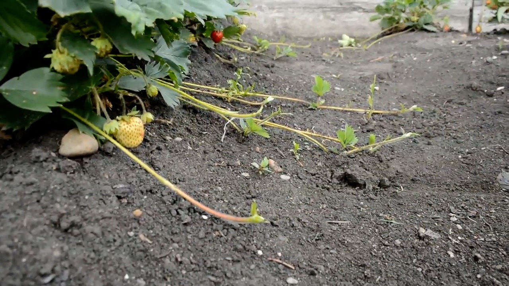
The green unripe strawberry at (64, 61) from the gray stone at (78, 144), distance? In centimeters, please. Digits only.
9.5

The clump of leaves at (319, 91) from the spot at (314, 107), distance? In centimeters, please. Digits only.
8.4

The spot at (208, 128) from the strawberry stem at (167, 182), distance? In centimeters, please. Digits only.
22.3

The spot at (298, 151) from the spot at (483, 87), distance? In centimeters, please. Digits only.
42.2

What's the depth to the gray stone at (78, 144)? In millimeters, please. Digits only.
622

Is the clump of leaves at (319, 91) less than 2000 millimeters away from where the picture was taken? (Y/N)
Y.

